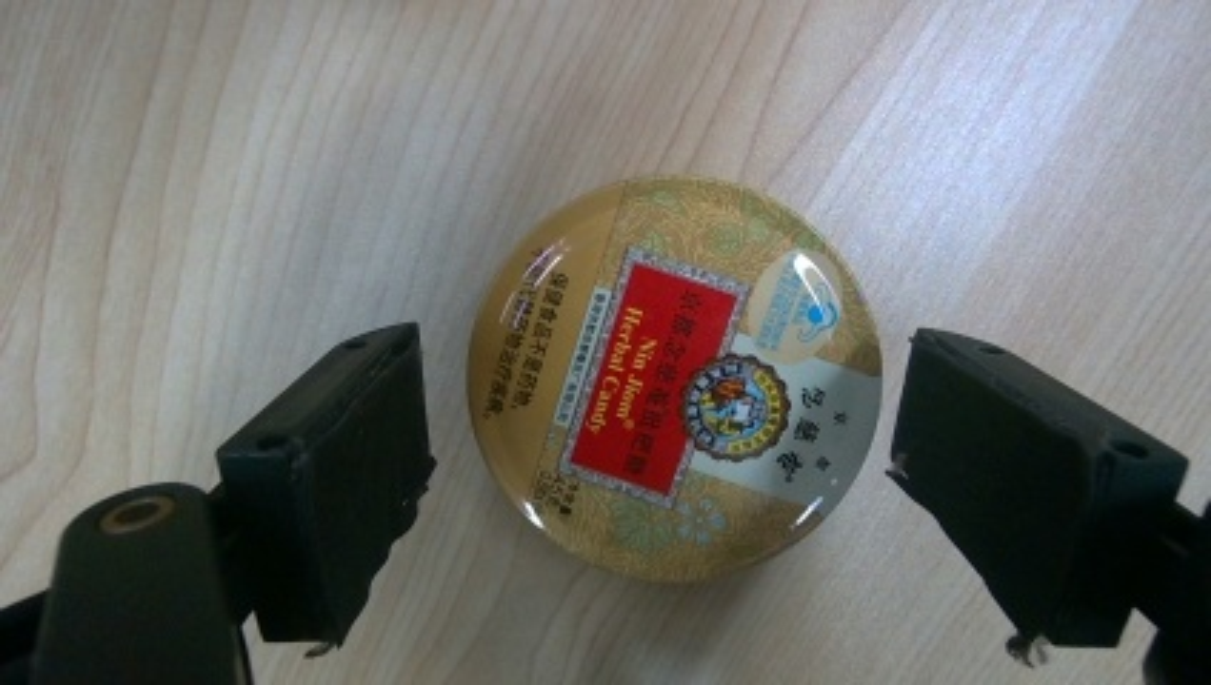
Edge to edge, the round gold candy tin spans 0.06 meters.
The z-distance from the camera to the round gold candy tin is 0.09 meters.
